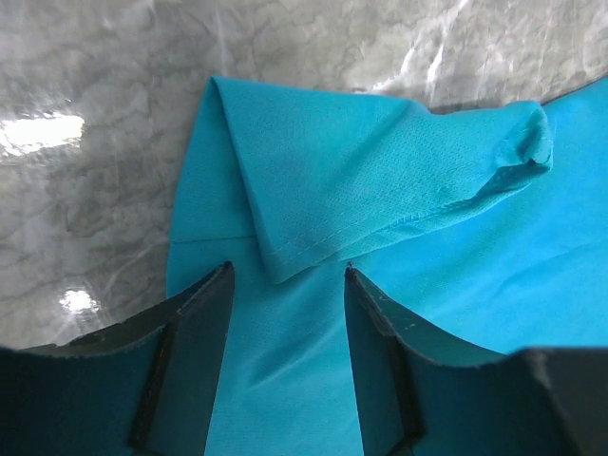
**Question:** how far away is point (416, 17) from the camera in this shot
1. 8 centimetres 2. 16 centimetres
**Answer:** 2

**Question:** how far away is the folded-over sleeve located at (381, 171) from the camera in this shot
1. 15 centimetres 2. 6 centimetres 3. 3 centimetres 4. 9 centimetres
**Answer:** 1

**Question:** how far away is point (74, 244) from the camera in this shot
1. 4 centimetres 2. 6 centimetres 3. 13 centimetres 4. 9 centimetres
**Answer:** 3

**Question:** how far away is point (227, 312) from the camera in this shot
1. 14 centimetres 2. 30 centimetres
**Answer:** 1

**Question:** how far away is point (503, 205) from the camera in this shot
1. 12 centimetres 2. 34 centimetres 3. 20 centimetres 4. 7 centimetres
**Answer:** 3

